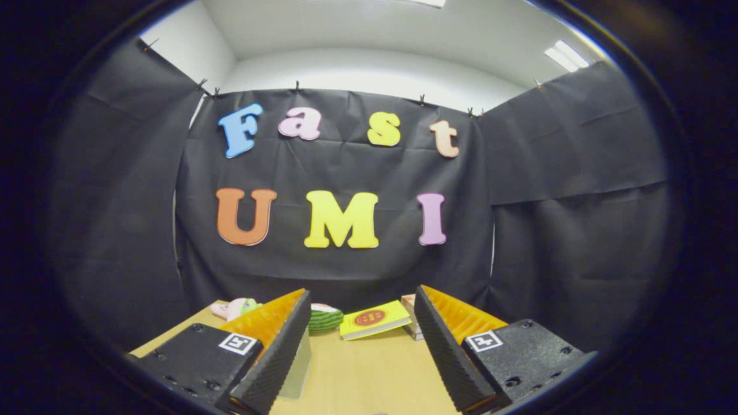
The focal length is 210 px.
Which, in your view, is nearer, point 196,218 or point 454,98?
point 196,218

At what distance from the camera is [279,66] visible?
932mm

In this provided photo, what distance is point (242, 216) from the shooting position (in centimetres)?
77.6

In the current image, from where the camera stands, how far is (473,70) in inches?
41.44

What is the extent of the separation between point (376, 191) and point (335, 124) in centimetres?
39.9

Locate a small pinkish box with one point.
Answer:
(410,308)

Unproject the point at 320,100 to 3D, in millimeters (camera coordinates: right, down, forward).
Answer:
(-228, -592, 872)

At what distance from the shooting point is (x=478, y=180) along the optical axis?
0.980 m

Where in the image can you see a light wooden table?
[359, 379]

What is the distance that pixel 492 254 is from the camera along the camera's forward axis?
93.6 cm

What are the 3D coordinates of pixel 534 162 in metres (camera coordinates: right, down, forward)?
(0.738, -0.234, 0.710)

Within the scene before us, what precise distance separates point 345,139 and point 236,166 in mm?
506

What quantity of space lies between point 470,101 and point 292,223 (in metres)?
1.262

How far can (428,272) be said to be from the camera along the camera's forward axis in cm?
89.3

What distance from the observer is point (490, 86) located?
103.2cm

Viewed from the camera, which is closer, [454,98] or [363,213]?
[363,213]

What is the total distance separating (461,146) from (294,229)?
91.1 cm

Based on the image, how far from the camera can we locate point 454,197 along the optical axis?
94.0cm
